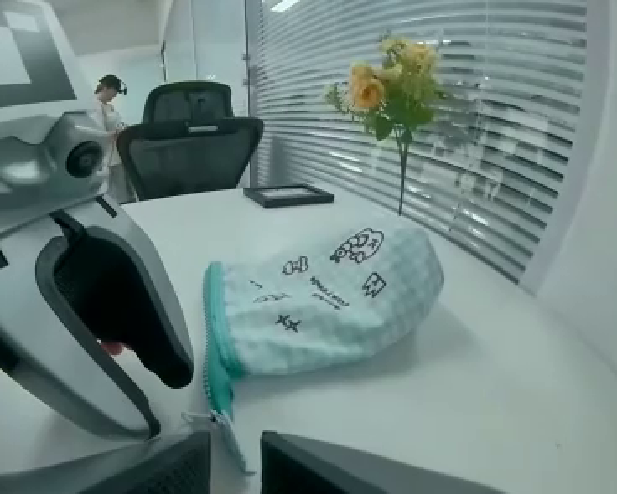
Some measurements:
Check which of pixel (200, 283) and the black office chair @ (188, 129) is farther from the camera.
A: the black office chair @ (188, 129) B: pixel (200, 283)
A
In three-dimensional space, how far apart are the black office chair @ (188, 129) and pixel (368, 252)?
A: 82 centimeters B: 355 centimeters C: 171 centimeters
A
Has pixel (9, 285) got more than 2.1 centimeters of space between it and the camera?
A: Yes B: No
A
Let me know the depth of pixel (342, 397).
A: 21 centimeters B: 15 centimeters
B
